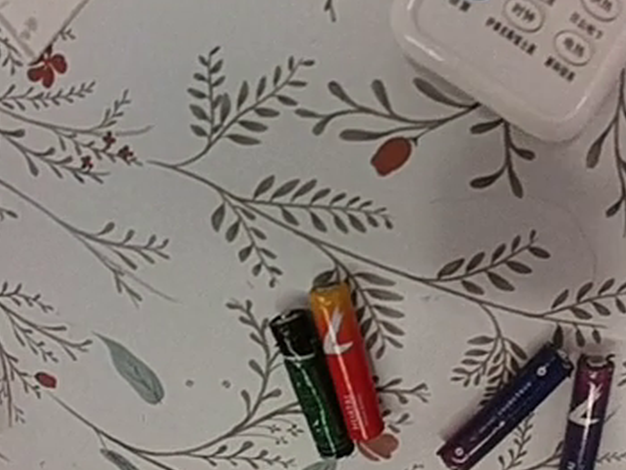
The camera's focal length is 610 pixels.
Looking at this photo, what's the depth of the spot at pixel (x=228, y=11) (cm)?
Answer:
14.7 cm.
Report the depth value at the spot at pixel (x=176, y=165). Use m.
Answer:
0.158 m.
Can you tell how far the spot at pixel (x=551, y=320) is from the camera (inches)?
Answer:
5.8 in.
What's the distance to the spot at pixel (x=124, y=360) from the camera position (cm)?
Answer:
17.5 cm.
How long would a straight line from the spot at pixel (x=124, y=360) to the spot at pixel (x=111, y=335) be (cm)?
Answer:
0.8 cm.
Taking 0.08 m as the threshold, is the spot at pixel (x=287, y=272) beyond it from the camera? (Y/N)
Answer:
Y.
